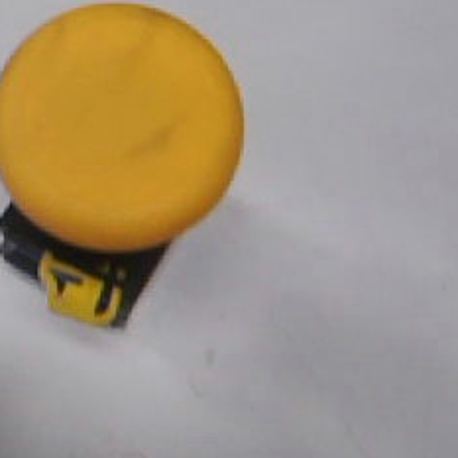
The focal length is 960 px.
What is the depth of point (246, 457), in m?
0.20
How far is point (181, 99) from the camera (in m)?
0.14
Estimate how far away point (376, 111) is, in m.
0.23
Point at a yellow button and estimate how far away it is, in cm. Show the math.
Pixel: (114, 105)
Edge pixels: (116, 4), (116, 250)
Size in pixels = 250 − 4 = 246 px
True size ≈ 3.8 cm
Distance from the camera = focal length × true size / size in pixels = 960 × 3.8 / 246 = 14.8 cm
